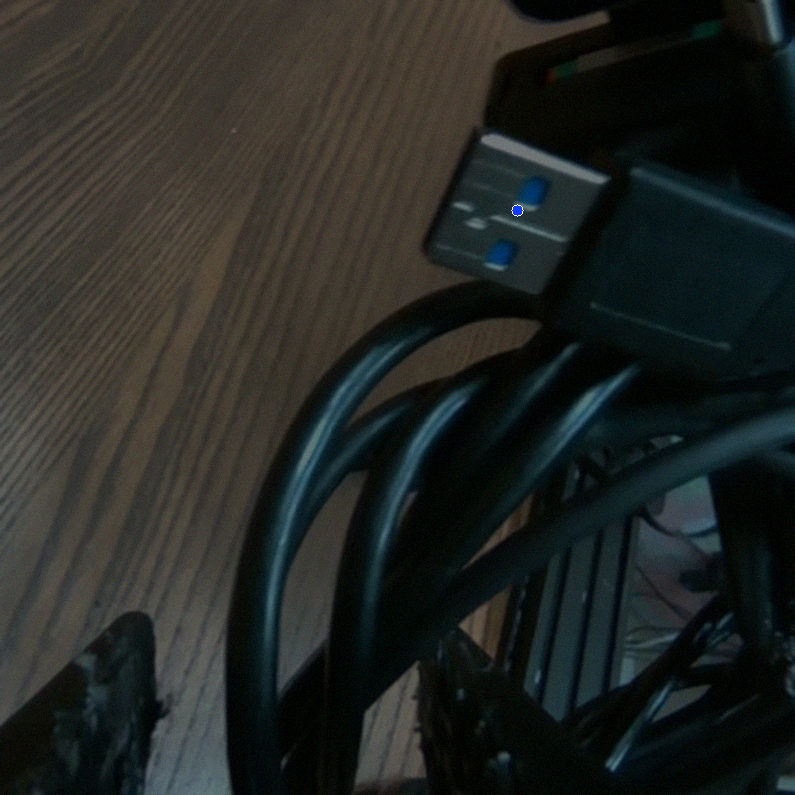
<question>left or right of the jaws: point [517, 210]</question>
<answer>Right.</answer>
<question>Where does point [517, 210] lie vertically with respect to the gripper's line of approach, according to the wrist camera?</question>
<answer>Up by 5.4 centimeters.</answer>
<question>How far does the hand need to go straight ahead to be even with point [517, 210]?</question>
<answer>2.0 centimeters.</answer>
